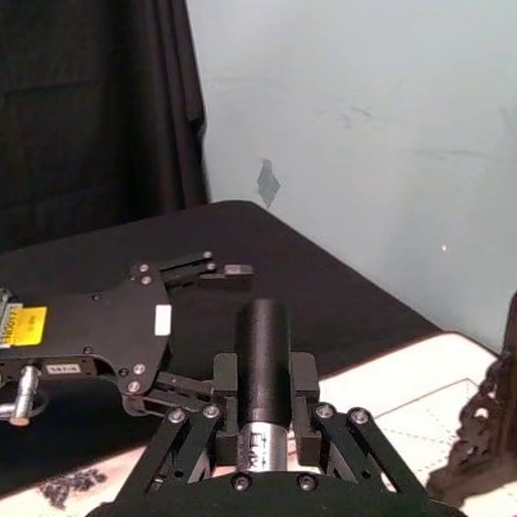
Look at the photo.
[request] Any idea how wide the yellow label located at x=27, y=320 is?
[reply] approx. 0.022 m
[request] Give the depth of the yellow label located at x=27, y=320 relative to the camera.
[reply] approx. 0.282 m
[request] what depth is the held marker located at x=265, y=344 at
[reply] approx. 0.152 m
